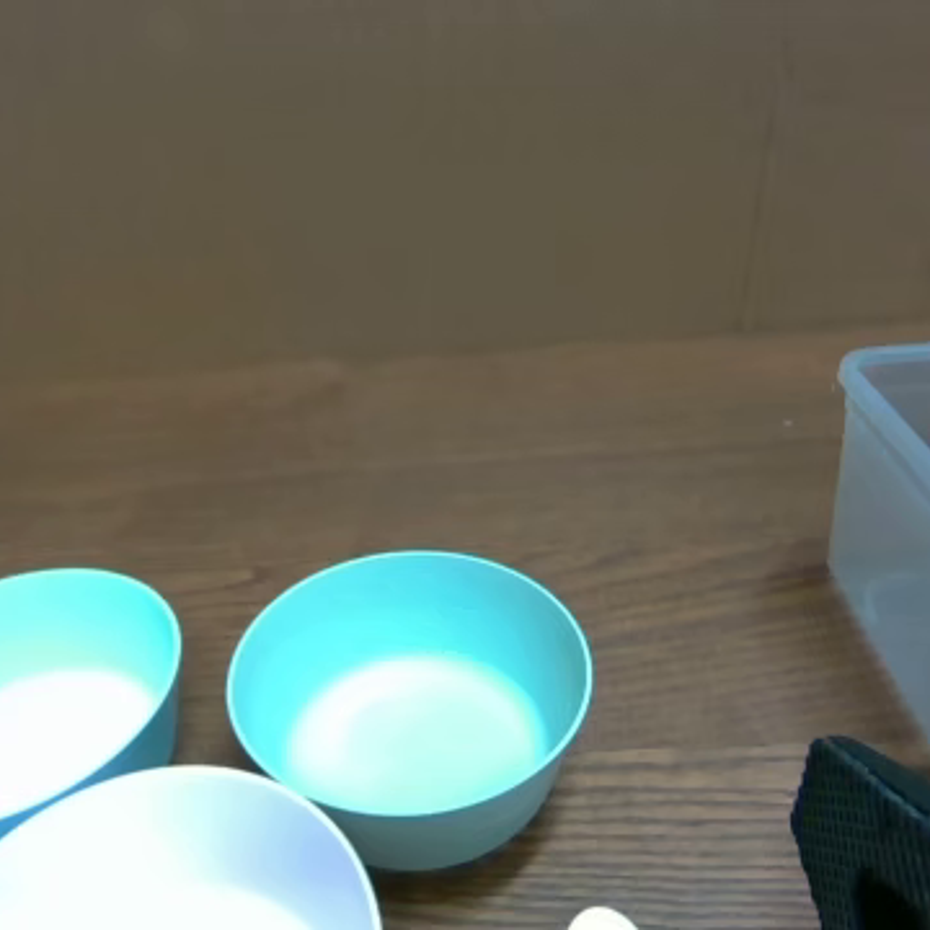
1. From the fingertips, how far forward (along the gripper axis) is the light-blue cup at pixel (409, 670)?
The light-blue cup at pixel (409, 670) is 0.192 m ahead.
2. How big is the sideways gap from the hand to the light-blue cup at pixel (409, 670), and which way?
Maybe 0.006 m to the right.
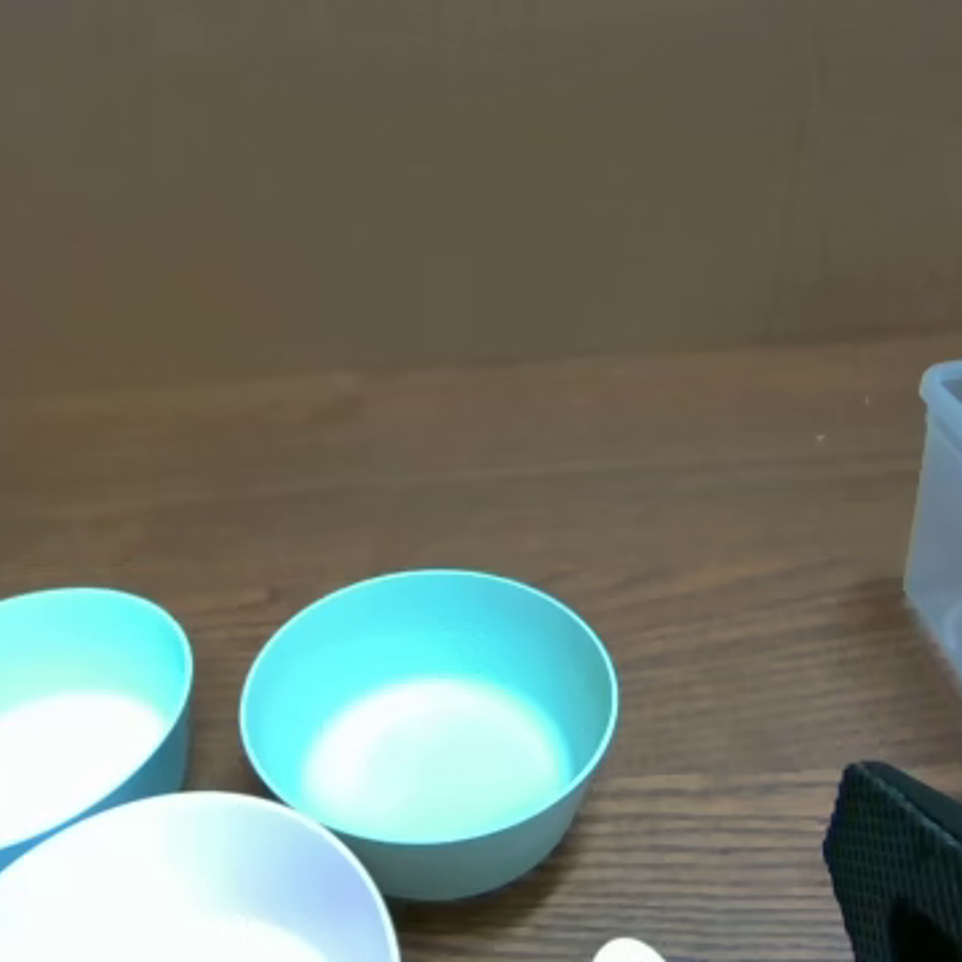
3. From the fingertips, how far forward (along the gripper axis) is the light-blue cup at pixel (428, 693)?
The light-blue cup at pixel (428, 693) is 0.192 m ahead.
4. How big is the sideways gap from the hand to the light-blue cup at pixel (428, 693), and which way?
Maybe 0.006 m to the right.
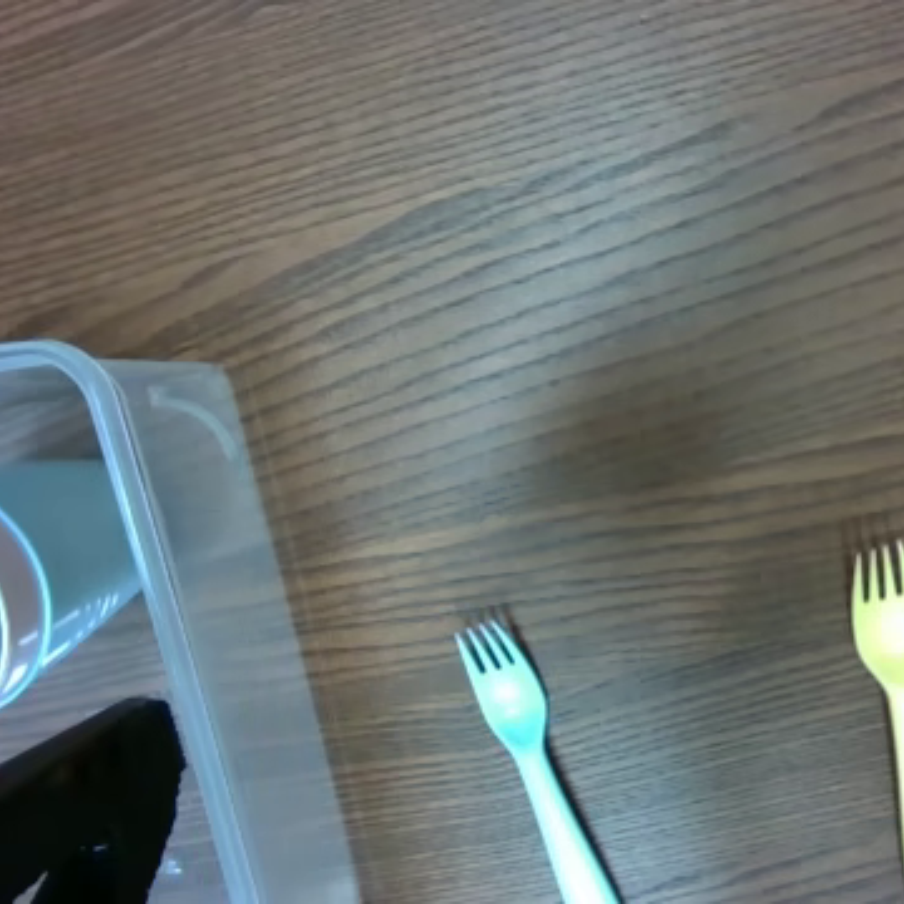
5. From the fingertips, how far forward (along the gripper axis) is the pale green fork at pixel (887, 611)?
The pale green fork at pixel (887, 611) is 0.179 m ahead.
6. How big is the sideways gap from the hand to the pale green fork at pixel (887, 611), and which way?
Maybe 0.123 m to the right.
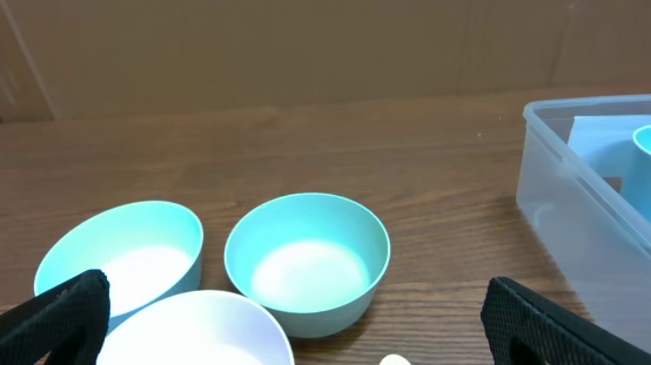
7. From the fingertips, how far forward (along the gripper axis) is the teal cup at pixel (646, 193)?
The teal cup at pixel (646, 193) is 0.172 m ahead.
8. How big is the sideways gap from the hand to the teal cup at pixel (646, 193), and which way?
Maybe 0.260 m to the right.
